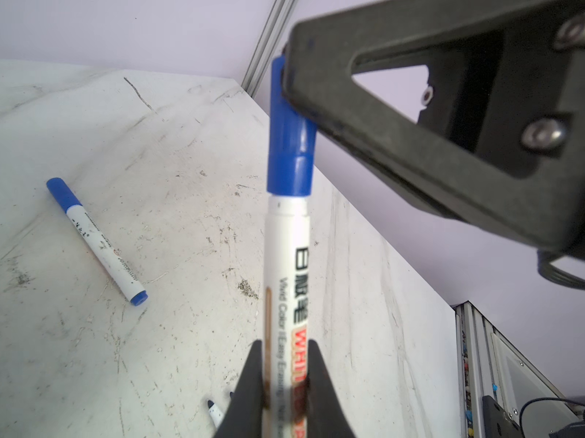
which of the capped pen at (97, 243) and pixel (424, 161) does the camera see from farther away capped pen at (97, 243)
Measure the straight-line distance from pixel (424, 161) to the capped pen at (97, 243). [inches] 10.0
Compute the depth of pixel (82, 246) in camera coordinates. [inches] 8.5
